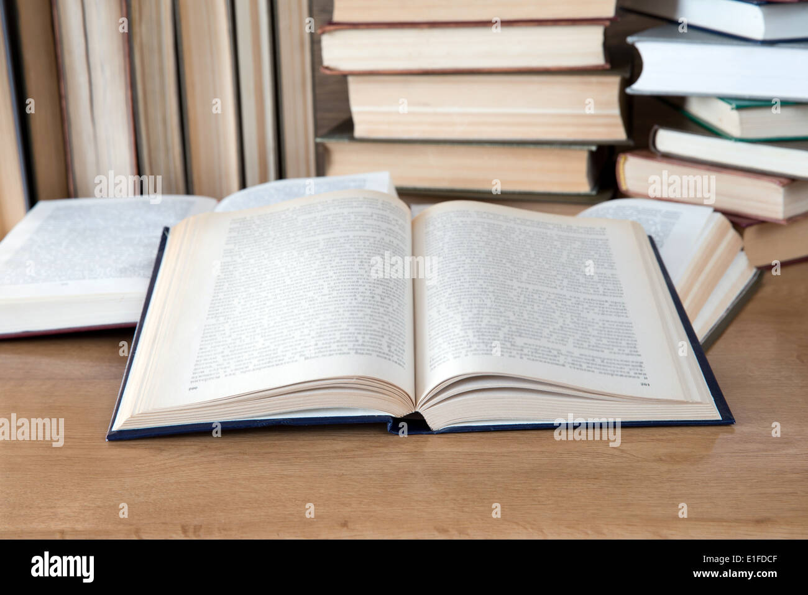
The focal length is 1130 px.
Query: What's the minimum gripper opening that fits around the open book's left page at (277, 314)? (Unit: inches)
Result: 4.1in
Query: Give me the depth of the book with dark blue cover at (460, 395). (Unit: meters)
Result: 0.529m
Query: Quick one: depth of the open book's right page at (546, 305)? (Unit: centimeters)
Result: 57.0cm
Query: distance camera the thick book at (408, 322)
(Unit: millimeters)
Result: 561mm
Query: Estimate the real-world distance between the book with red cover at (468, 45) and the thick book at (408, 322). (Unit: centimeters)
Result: 23.6cm
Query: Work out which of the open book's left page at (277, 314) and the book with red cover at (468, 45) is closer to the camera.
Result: The open book's left page
